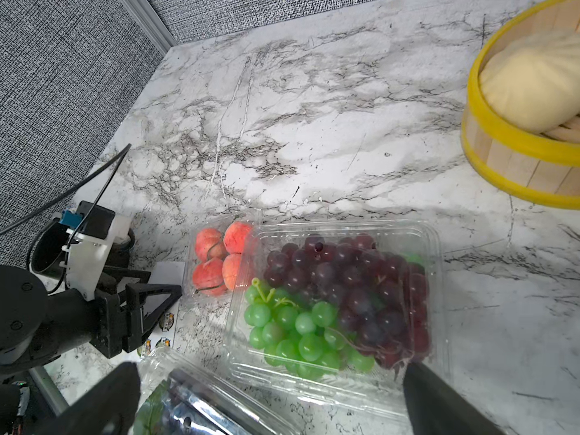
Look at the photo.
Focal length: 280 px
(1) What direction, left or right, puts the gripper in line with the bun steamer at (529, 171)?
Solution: Right
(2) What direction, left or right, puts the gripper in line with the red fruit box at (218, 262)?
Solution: Left
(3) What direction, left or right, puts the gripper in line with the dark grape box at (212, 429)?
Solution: Left
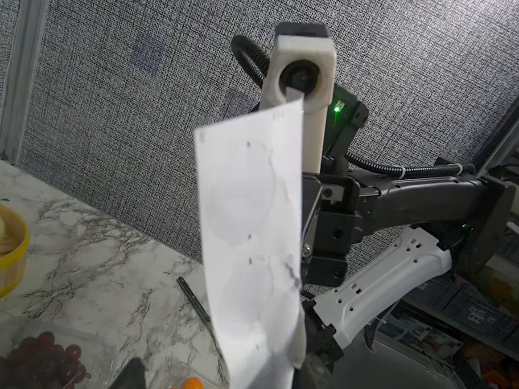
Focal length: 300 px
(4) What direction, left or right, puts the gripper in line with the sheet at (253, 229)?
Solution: Right
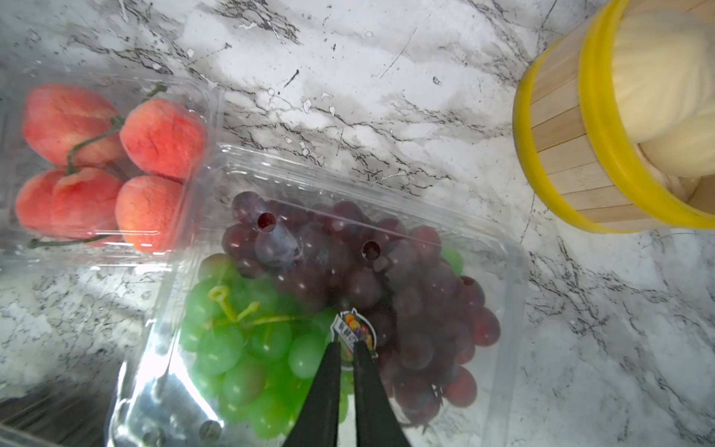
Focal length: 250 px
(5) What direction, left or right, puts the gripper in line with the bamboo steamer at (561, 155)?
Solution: Right
